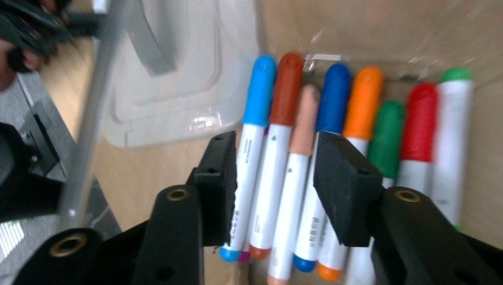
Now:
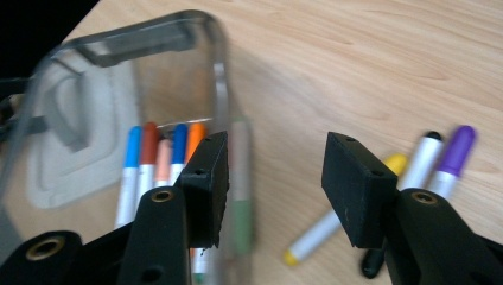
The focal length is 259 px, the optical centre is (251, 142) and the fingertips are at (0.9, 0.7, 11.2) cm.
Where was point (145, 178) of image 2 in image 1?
[276, 146]
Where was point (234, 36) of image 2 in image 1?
out of view
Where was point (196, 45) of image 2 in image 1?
out of view
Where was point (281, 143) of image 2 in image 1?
out of view
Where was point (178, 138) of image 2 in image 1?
[334, 89]
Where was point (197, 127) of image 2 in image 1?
[370, 76]
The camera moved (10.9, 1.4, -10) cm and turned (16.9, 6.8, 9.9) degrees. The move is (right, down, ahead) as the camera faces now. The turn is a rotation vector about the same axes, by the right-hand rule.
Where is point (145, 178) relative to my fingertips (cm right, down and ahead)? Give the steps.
Same point in image 1: (276, 146)
Lens distortion: small
With the camera's turn undone = (276, 146) rotated by (-16.9, -6.8, -9.9) degrees = (253, 223)
Disparity in x = 253 - 145 = 108 px
Pixels from centre = 253 - 251 = 2 px
Depth = (focal length * move right - pixels from centre * move ahead) / disparity = (259 * 10.9 - 2 * (-10)) / 108 = (2823.1 - (-20)) / 108 = 2843.1 / 108 = 26.3 cm
Right of the camera = (x - centre x) * depth / focal length = (145 - 251) * 26.3 / 259 = -10.8 cm
Down from the camera = (y - centre y) * depth / focal length = (178 - 142) * 26.3 / 259 = 3.7 cm
From the fingertips = (right, down, depth) - fingertips = (-10.8, 3.7, 26.3) - (0.9, 0.7, 11.2) = (-11.7, 3.0, 15.1) cm
If I closed now, would that point be between the fingertips? no
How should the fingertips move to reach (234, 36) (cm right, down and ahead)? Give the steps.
Same point in image 1: out of view, so can't triangulate
Depth ~ 33.1 cm
Right of the camera = (x - centre x) * depth / focal length = (234 - 251) * 33.1 / 259 = -2.2 cm
Down from the camera = (y - centre y) * depth / focal length = (36 - 142) * 33.1 / 259 = -13.5 cm
From the fingertips = (right, down, depth) - fingertips = (-2.2, -13.5, 33.1) - (0.9, 0.7, 11.2) = (-3.1, -14.2, 21.9) cm
If I closed now, would that point be between the fingertips? no
